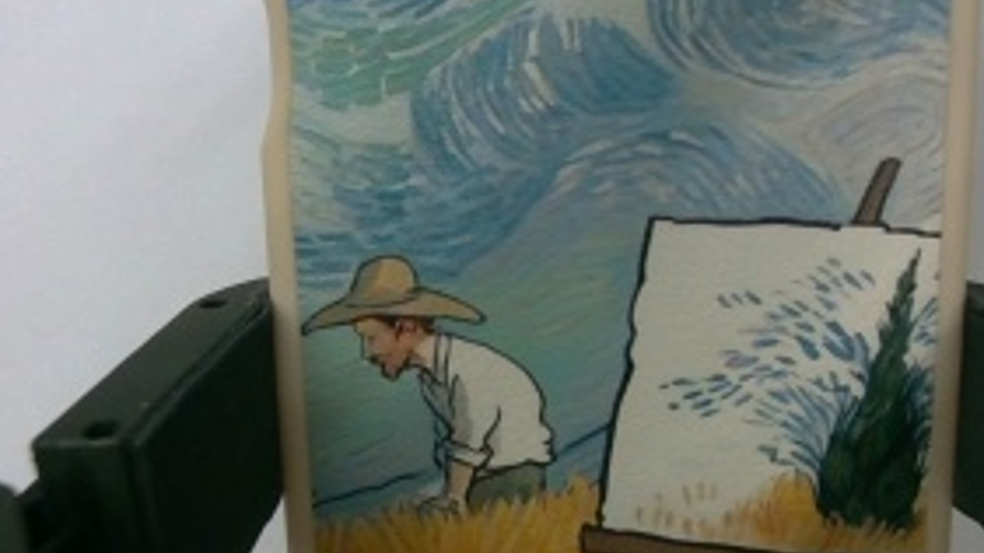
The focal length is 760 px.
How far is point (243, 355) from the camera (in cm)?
7.4
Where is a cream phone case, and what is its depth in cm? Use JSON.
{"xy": [625, 43], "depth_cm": 7.2}
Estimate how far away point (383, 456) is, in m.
0.078
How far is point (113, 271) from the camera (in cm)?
21.2
